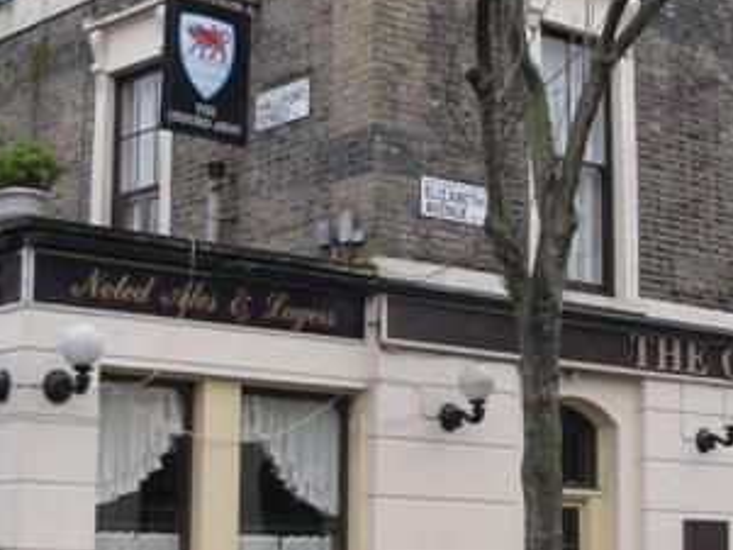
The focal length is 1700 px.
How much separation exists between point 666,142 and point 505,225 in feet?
16.8

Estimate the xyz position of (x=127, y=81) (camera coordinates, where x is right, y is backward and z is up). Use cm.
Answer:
(-242, -1733, 196)

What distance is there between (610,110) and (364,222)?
3.54 meters

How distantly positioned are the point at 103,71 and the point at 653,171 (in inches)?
222

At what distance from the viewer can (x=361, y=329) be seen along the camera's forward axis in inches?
566

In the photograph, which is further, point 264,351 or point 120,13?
point 120,13

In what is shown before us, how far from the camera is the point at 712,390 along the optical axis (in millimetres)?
16984

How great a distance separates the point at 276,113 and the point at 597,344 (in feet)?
12.1

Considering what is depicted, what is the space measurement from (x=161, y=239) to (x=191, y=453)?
5.83 ft

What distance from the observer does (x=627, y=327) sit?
16148 mm

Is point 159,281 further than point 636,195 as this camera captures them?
No

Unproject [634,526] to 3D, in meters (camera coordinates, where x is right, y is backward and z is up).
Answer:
(2.55, -16.14, -2.40)

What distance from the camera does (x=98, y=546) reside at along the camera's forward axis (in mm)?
13096

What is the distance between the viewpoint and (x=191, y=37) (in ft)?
48.8

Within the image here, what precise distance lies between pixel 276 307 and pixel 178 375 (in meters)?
1.01

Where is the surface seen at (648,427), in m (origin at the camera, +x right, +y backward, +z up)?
(2.71, -16.27, -1.46)

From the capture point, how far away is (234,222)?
15.8 meters

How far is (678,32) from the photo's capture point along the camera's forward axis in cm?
1743

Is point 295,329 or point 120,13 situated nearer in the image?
point 295,329

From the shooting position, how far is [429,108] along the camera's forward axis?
49.2 feet

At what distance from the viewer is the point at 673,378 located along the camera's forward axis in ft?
54.3
